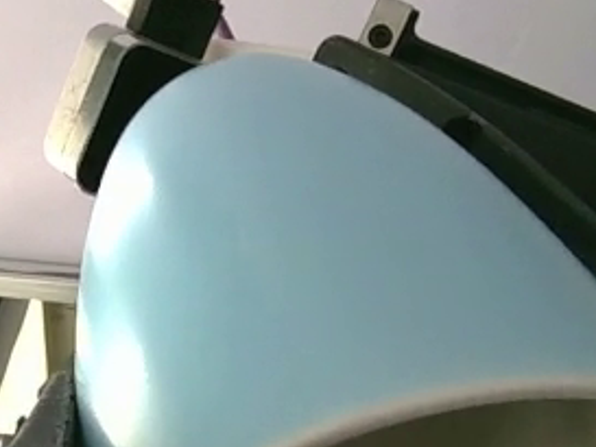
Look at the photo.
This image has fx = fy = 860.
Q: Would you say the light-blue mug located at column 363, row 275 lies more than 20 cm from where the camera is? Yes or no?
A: No.
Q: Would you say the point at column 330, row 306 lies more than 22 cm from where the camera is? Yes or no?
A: No.
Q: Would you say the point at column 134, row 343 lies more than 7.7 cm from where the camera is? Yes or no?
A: Yes.
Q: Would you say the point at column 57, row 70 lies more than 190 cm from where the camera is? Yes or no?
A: No.
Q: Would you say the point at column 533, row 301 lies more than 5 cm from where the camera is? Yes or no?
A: Yes.
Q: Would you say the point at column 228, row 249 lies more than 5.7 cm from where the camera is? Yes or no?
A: Yes.
